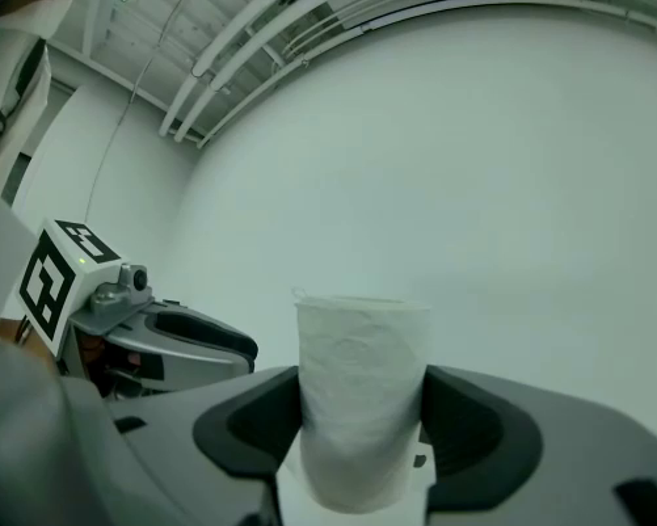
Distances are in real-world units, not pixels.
**I want to know how far the point at 332,312 is from the point at 533,217.**
0.352 meters

**Distance of the roll at 359,384 relative to the point at 519,240?**
0.325 meters

**Check if the point at 533,217 is closer to camera than the point at 332,312.**
No

**At what distance from the camera does the roll at 359,384 appear?**
0.060 meters

**Say whether the point at 240,101 is located less than 3 meters from the camera that shot this.**
Yes

**What's the camera depth reading for the point at 367,416?**
0.059 meters

**Range to the point at 375,282?**
0.345 meters

